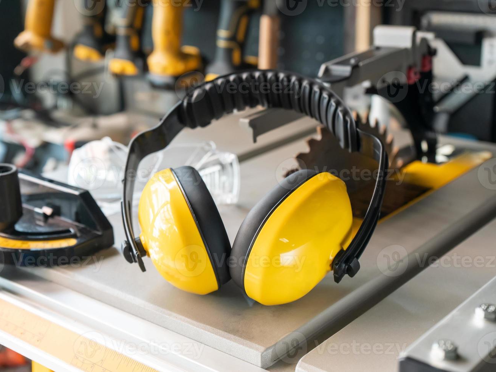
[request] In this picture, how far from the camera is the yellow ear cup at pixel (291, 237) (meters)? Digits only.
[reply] 0.642
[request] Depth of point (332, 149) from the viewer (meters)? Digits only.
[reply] 0.808
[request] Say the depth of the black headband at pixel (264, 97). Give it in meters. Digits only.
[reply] 0.753
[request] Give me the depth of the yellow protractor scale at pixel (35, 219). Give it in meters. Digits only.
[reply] 0.803
